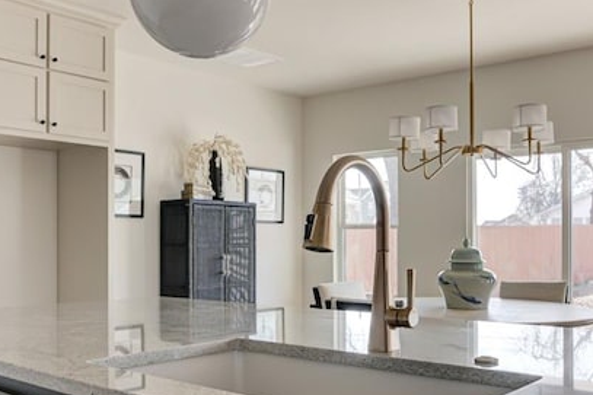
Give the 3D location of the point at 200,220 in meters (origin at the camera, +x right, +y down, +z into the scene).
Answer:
(-0.76, 0.19, 5.11)

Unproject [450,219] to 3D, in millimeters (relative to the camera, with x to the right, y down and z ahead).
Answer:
(1359, 195, 5715)

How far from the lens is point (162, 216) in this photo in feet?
17.5

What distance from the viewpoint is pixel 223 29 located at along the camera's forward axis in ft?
5.29

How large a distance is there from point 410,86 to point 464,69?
554 millimetres

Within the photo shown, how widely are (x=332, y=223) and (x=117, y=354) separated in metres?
0.53

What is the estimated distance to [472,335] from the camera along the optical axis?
153cm

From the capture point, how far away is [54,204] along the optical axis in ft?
15.4

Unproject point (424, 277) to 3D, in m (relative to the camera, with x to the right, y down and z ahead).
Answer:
(1.16, 0.73, 5.83)

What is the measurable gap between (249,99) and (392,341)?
5.09 m

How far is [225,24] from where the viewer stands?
1597mm

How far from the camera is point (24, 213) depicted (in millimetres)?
4495

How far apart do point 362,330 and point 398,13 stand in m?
3.12

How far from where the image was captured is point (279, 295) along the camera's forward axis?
6380 millimetres

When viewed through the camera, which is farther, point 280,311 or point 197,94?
point 197,94

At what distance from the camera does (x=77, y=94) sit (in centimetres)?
416

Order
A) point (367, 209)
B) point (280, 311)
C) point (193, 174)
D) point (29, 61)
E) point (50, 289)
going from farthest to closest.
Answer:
point (367, 209) → point (193, 174) → point (50, 289) → point (29, 61) → point (280, 311)

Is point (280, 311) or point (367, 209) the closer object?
point (280, 311)

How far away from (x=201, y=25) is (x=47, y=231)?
11.4 feet

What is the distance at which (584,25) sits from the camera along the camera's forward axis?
4.51m

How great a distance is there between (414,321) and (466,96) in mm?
4624

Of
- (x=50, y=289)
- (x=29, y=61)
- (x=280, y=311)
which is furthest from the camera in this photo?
(x=50, y=289)

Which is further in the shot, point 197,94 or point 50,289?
point 197,94
